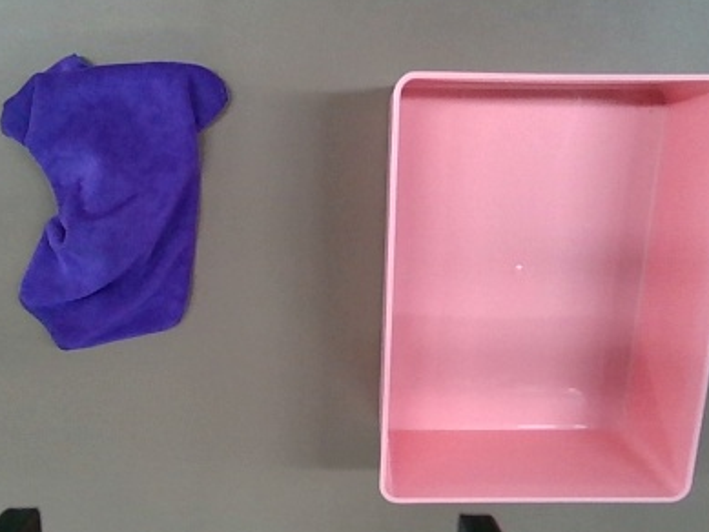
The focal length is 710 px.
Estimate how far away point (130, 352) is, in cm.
62.3
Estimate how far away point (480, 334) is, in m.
0.614
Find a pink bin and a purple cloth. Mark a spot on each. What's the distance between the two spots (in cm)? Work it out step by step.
Pink bin: pixel (564, 204), depth ≈ 58.3 cm
Purple cloth: pixel (110, 130), depth ≈ 54.8 cm
Gap across the image ≈ 37.0 cm
Depth gap = 58.3 - 54.8 = 3.5 cm
Distance = √(gap across the image² + depth gap²) = √(37.0² + 3.5²) = 37.2 cm
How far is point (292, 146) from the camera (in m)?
0.575
